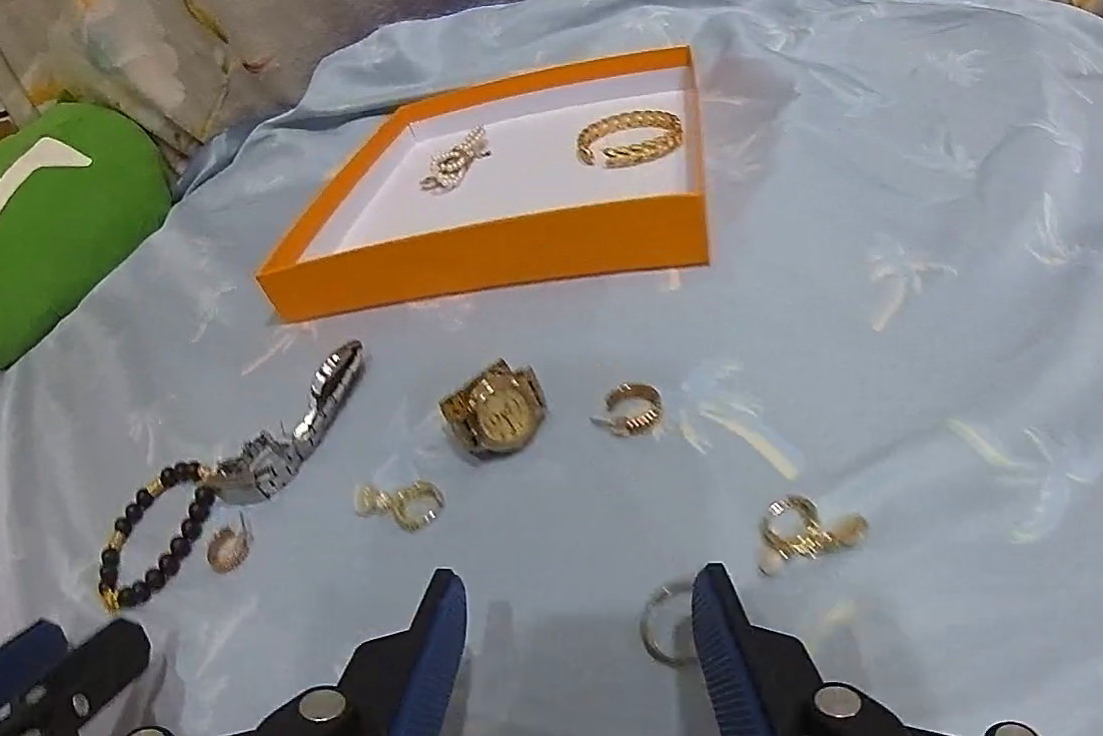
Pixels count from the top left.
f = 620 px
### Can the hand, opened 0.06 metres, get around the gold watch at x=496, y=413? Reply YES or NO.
YES

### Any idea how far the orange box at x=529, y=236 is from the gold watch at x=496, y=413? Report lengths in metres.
0.084 metres

